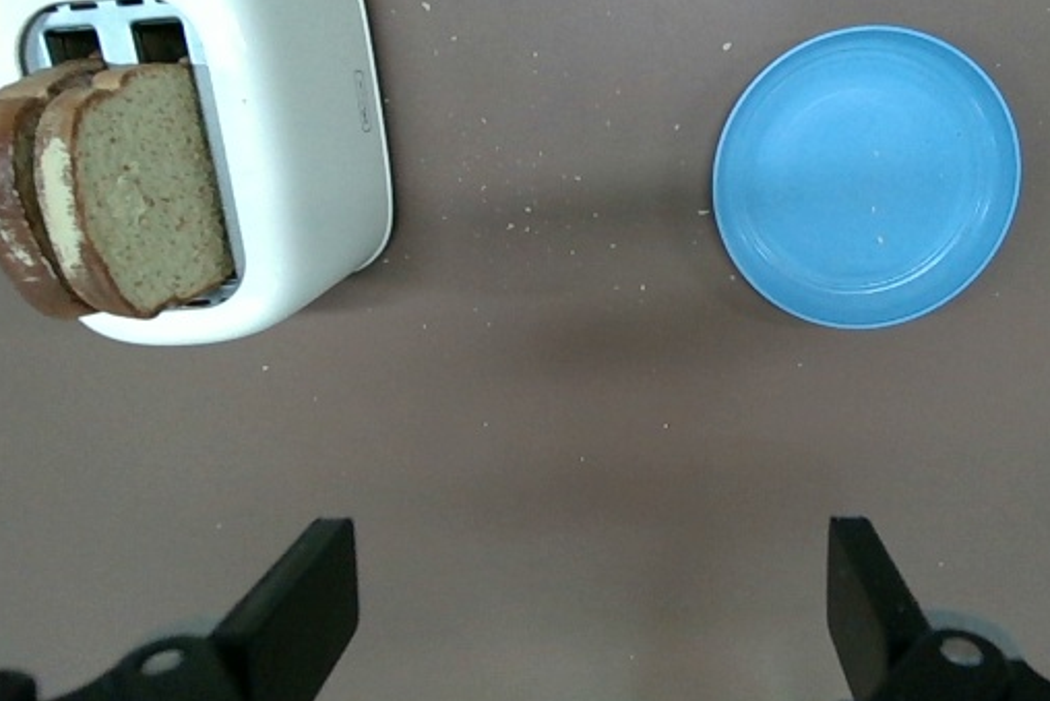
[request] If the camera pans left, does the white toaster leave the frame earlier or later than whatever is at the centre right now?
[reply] Later.
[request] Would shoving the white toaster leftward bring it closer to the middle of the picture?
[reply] No.
